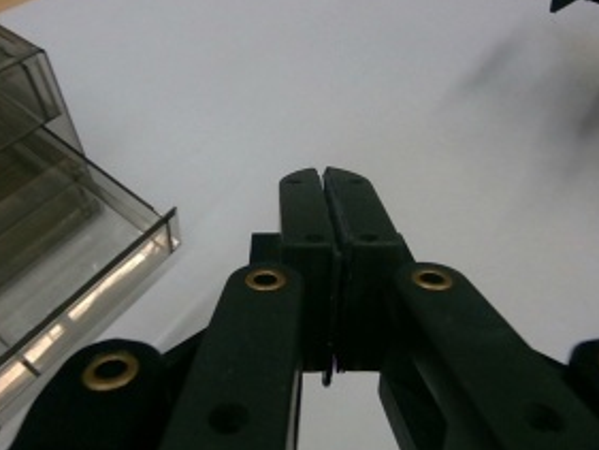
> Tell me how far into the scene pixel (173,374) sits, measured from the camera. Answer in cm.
About 6.8 cm.
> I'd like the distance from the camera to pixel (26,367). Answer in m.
About 0.164 m.
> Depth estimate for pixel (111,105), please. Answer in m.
About 0.323 m.
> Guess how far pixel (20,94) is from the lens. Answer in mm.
About 184 mm.
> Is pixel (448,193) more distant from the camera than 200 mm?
Yes.
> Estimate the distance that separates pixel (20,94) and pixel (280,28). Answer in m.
About 0.259 m.
